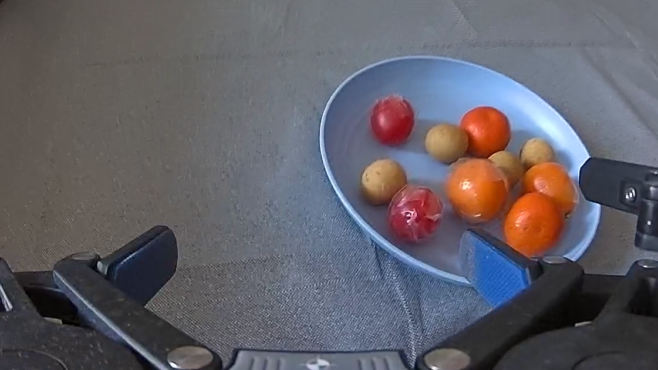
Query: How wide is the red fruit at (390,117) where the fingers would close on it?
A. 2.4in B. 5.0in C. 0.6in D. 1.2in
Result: D.
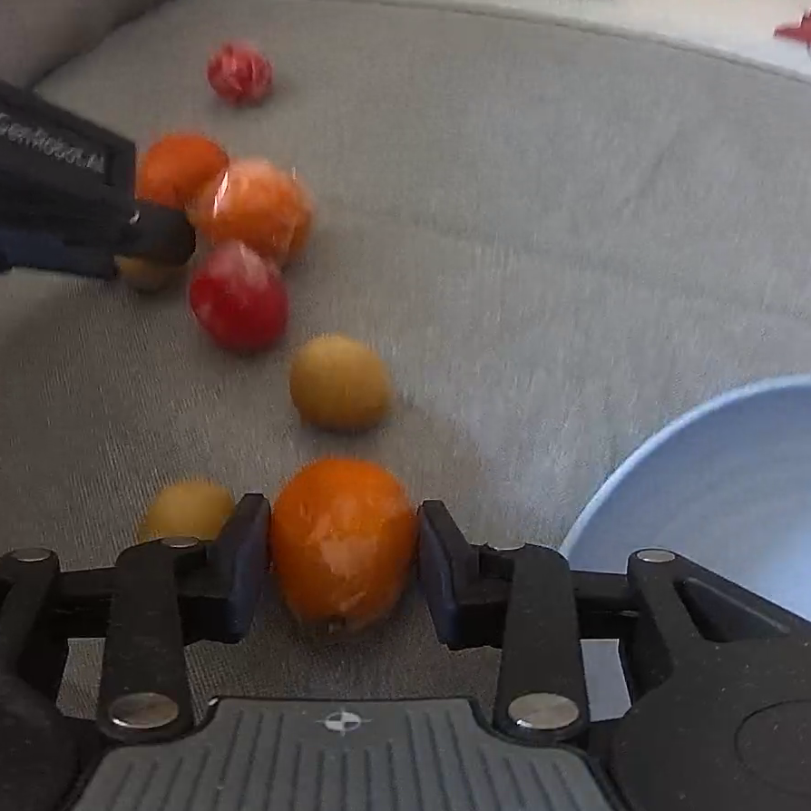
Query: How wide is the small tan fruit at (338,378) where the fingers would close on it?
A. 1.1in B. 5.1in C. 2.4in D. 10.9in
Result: A.
